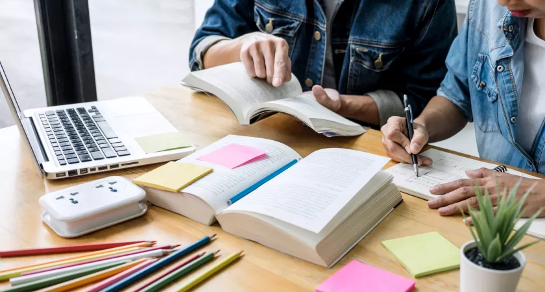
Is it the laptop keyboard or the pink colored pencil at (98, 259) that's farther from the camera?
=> The more distant is the laptop keyboard.
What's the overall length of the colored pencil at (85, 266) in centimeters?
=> Around 16.7 centimeters, longest side.
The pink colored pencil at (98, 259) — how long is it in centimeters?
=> Estimated 17.0 centimeters.
